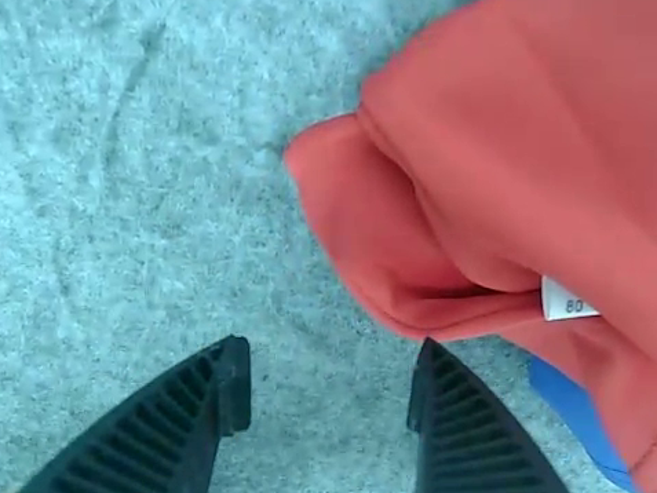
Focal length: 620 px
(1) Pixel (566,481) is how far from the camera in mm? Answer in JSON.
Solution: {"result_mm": 244}
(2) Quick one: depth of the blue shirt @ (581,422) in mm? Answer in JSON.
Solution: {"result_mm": 207}
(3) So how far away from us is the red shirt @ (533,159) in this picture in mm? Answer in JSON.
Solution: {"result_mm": 138}
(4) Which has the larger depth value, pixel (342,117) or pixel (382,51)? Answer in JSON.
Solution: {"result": "pixel (382,51)"}
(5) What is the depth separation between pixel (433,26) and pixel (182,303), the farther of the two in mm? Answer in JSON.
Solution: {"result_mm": 58}
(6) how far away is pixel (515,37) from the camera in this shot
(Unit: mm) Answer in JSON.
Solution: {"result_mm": 142}
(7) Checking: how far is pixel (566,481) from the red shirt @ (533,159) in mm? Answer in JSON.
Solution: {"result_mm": 160}
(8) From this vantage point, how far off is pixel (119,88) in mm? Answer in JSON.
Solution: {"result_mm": 178}
